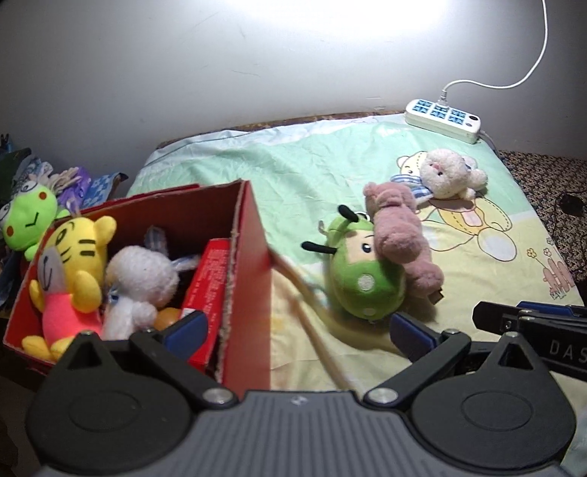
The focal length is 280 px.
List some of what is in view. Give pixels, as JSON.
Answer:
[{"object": "red box", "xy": [252, 266]}]

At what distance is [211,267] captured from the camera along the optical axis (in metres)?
0.259

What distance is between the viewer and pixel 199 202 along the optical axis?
277 mm

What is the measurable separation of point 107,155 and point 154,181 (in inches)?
12.08

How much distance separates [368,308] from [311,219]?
179 mm

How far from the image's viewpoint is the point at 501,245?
0.323 meters

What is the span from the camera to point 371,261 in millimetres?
255

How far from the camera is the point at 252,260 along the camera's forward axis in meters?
0.256

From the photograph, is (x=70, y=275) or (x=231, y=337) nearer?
(x=231, y=337)

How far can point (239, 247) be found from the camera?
0.696 feet

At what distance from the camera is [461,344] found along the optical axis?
7.7 centimetres

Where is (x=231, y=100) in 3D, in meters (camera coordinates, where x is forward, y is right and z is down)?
(0.589, -0.146, -0.320)

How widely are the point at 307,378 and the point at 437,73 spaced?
68.8 centimetres

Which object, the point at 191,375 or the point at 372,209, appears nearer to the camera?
the point at 191,375

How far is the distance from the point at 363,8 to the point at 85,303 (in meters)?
0.676

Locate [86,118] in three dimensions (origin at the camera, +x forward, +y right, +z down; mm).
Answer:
(560, -564, -329)

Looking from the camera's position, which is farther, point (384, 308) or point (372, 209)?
point (372, 209)

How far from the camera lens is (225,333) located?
164mm
